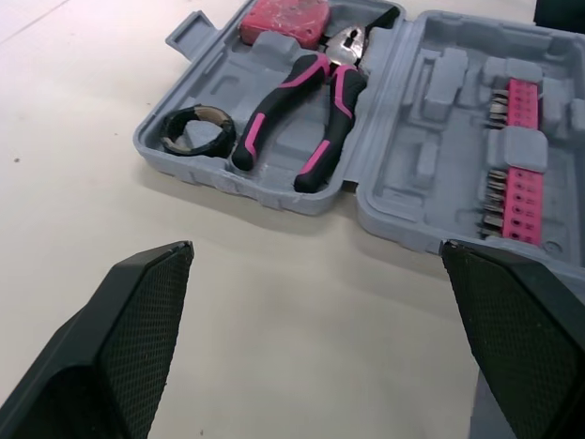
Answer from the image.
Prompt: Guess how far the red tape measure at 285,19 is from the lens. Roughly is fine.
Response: About 11 inches.

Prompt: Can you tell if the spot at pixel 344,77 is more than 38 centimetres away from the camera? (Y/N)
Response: N.

